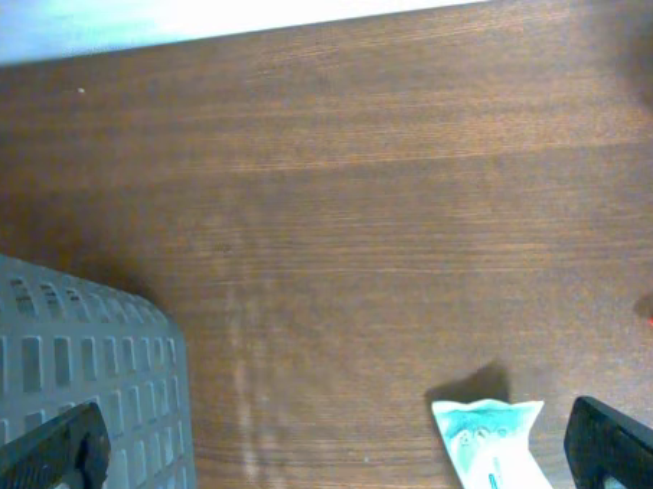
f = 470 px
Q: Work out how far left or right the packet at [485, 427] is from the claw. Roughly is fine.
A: right by 11 cm
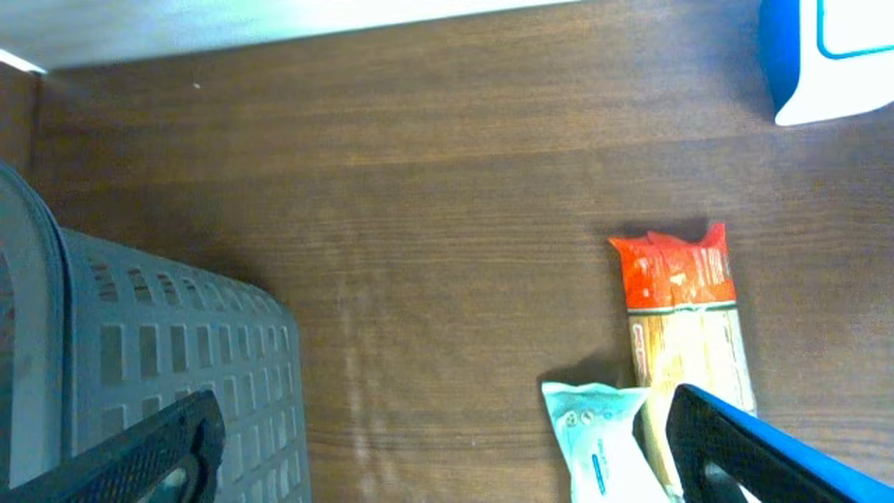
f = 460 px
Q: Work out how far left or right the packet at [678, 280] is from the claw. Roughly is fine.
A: right by 18 cm
